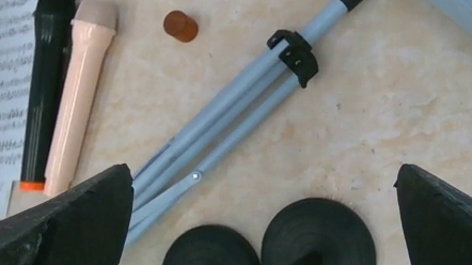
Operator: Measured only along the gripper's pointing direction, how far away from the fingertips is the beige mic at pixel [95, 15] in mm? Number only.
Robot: 341
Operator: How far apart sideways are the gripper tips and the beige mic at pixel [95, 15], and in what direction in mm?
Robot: 203 to the left
